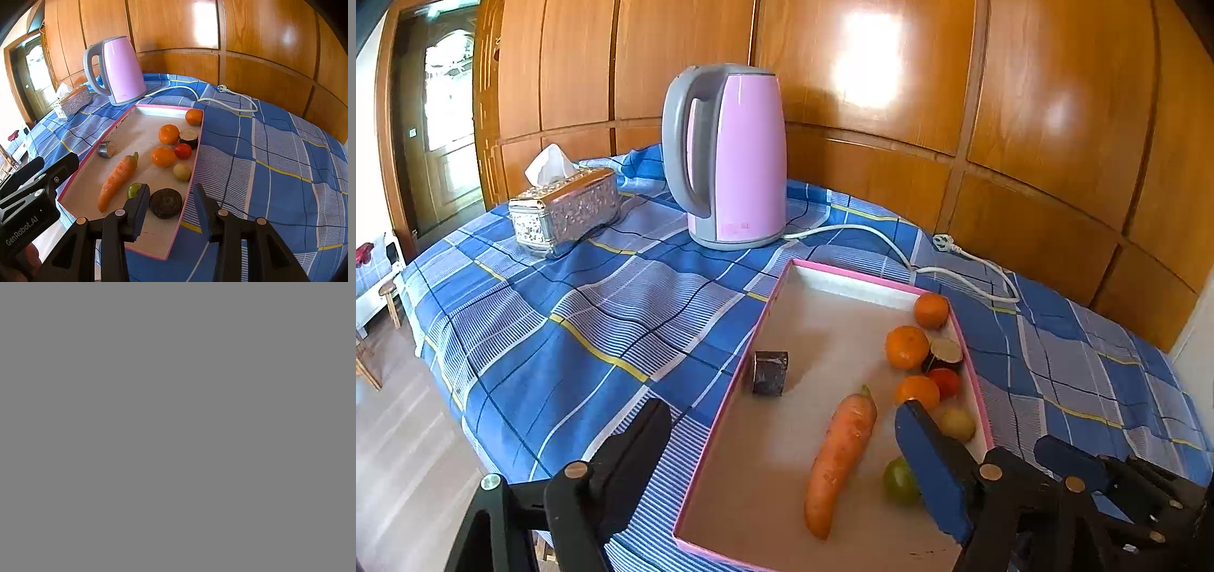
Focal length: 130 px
[request] how far away is the carrot at (118,176) from the camera in this shot
In inches, please. Round it.
[reply] 7
[request] What's the distance from my viewpoint to the dark chunk at (106,148) in inches? Round it.
[reply] 9
[request] Figure out whether the green fruit at (133,189) or the pink kettle at (116,70) is nearer the camera.
[reply] green fruit
[request] Give the depth of the pink-rimmed tray at (122,124) relative to the camera. In inches, please. Round it.
[reply] 12
[request] The red tomato at (183,151) to the dark chunk at (106,148), how far in inches? Round it.
[reply] 5
[request] Which would the camera see as farther away: the point at (177,210) or the red tomato at (183,151)?
[reply] red tomato at (183,151)
[request] I want the one farther from the camera, the point at (158,113) or the blue checked cloth at (272,162).
[reply] point at (158,113)
